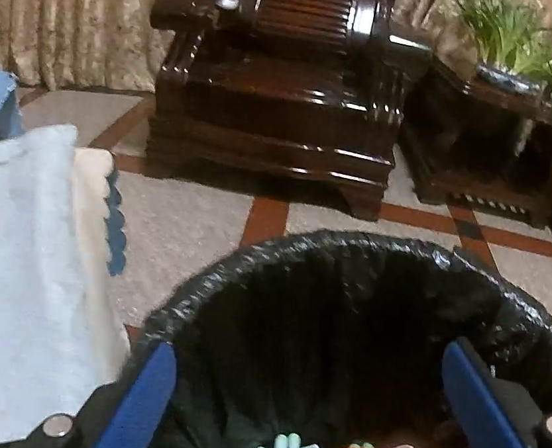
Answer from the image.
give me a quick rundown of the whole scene An open bin or container lined with black plastic fills the lower part of the view, with the blue gripper fingers on either side. Behind it is dark, glossy wooden furniture on a tiled floor, with a green plant at the upper right and patterned curtains at the back. Pale fabric hangs over something on the left.
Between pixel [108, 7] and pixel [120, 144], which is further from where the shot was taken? It would be pixel [108, 7].
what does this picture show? A gripper's view over a black-lined bin in a room with dark polished wooden furniture.
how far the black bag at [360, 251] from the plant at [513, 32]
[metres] That's roughly 1.37 m.
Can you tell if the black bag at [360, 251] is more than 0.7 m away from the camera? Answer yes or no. No.
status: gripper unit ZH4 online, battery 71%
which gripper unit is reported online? ZH4
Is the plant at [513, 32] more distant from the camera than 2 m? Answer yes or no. No.
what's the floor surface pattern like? speckled tiles with reddish-brown bands
